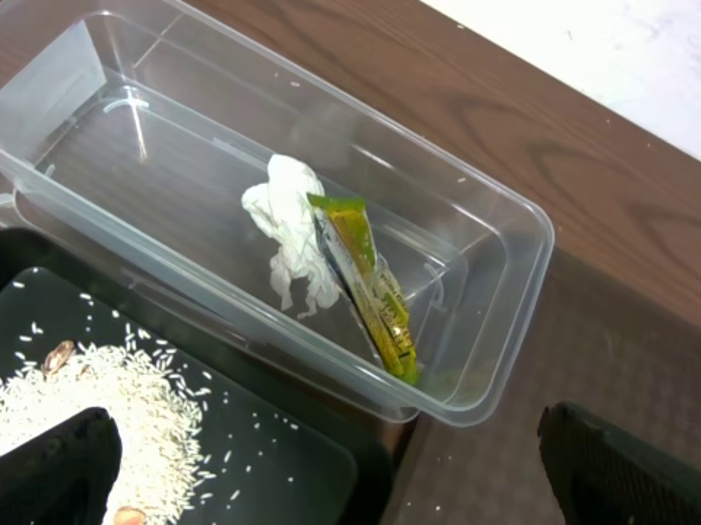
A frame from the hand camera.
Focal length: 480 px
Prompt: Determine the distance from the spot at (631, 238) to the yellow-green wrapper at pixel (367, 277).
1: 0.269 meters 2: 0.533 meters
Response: 1

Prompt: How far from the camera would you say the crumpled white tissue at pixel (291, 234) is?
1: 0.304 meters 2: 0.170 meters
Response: 1

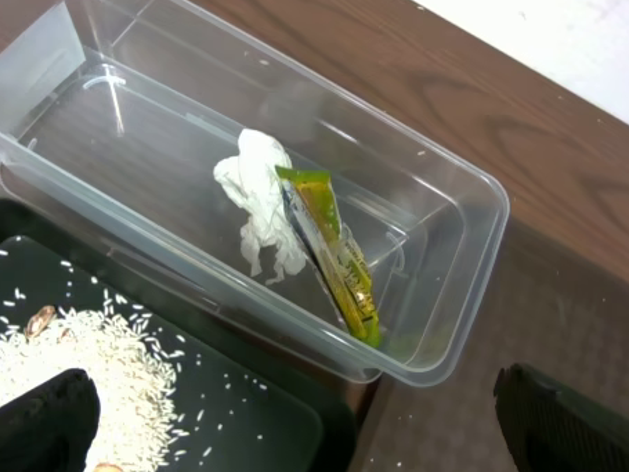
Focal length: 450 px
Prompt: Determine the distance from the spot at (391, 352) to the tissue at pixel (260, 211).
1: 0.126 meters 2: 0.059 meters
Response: 1

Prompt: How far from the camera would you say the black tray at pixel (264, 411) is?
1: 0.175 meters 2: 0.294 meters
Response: 2

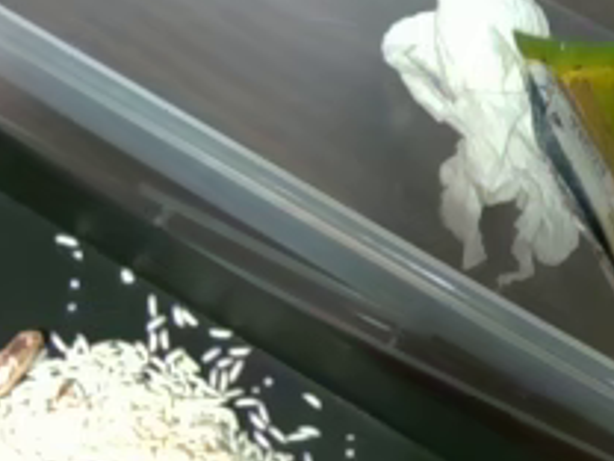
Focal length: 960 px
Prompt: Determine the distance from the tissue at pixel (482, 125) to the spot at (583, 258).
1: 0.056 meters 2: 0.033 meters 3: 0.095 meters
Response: 1

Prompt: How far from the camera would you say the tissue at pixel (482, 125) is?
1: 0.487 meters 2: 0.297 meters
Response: 2

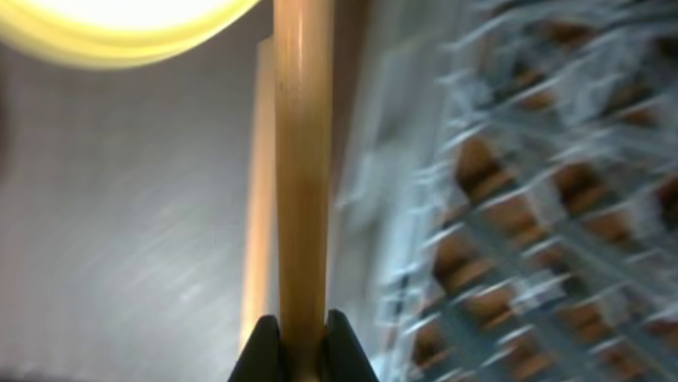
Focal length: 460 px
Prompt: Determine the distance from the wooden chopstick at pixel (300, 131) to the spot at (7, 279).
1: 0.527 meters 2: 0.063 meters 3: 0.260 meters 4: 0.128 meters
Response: 3

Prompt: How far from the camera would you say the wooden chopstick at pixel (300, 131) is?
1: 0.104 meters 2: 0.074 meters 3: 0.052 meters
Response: 2

